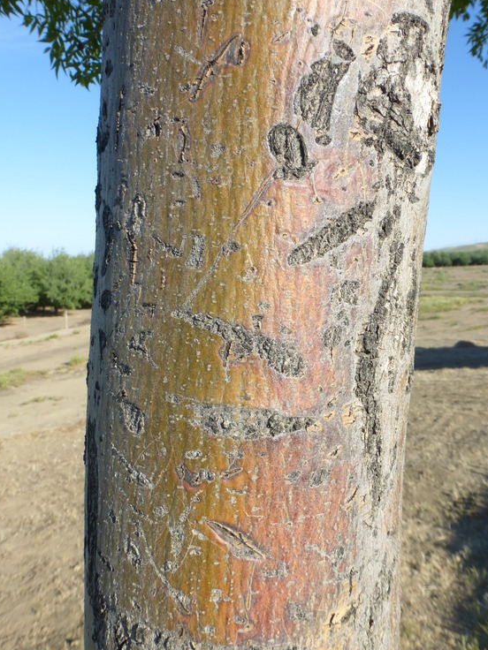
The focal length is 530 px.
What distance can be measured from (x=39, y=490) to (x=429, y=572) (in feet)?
9.83

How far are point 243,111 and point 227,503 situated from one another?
57 cm

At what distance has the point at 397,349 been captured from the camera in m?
0.88

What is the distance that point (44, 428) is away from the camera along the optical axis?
641 centimetres

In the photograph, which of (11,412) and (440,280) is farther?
(440,280)

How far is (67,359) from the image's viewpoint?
13.7 meters

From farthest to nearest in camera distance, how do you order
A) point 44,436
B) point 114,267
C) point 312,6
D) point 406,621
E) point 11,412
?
1. point 11,412
2. point 44,436
3. point 406,621
4. point 114,267
5. point 312,6

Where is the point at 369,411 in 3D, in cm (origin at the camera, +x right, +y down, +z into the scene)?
(20, 14, 85)

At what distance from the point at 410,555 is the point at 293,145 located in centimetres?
274

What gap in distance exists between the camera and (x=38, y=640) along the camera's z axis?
98.0 inches

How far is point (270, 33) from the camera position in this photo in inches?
28.6

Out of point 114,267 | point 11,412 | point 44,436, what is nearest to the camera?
point 114,267

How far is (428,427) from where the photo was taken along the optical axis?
466 centimetres

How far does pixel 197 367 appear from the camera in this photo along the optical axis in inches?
30.6

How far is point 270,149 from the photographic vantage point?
74 cm

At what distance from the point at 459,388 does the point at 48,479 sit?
442 cm

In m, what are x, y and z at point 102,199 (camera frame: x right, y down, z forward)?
(-0.25, -0.22, 0.91)

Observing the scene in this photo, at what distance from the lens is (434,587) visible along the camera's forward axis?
2.62 metres

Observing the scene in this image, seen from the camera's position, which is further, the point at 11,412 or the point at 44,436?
the point at 11,412

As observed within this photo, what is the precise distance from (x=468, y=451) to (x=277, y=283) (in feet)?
12.6

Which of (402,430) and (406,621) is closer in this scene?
(402,430)

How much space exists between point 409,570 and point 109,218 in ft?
8.63

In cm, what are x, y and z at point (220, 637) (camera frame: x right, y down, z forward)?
(-3, 46, 79)
